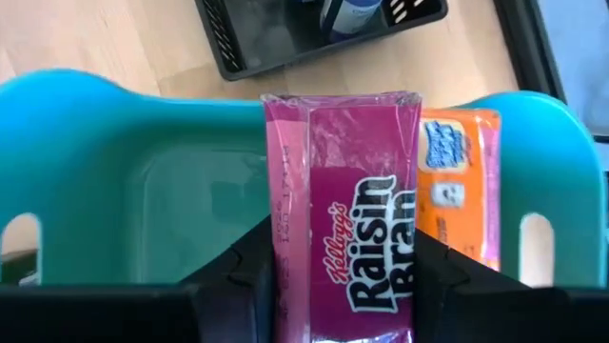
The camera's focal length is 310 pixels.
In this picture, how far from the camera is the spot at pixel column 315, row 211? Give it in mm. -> 72 mm
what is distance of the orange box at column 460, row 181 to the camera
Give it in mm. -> 124 mm
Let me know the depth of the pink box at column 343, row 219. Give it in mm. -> 71 mm
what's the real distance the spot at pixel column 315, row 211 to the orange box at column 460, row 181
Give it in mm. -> 80 mm
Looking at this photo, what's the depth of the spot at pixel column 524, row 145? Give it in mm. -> 159 mm
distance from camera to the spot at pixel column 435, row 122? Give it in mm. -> 125 mm
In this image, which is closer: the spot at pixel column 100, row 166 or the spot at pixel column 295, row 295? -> The spot at pixel column 295, row 295
